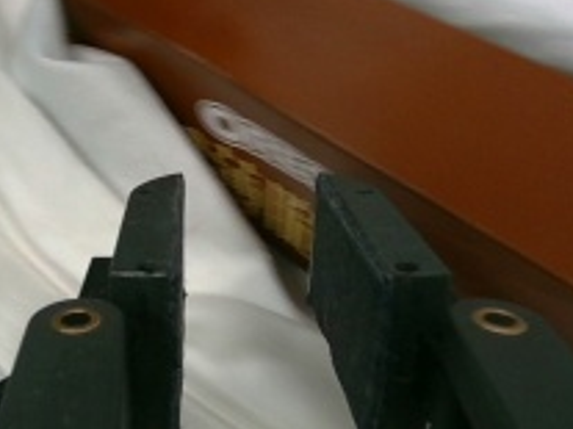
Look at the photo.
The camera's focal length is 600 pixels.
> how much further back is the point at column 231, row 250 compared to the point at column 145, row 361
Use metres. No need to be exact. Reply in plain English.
By about 0.07 m.
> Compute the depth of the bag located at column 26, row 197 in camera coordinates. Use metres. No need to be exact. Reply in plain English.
0.16 m from the camera.
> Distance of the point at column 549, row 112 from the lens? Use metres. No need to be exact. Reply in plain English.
It's roughly 0.13 m from the lens.
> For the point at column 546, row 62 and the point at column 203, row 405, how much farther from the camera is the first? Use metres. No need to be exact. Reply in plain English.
Approximately 0.03 m.
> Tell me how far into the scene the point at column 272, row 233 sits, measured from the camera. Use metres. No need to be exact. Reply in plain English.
The depth is 0.15 m.
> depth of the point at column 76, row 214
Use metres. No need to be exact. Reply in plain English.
The depth is 0.16 m.
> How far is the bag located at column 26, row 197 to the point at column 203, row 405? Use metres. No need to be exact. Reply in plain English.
My estimate is 0.08 m.
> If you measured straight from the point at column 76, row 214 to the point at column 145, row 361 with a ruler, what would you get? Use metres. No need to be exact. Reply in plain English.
It's about 0.09 m.
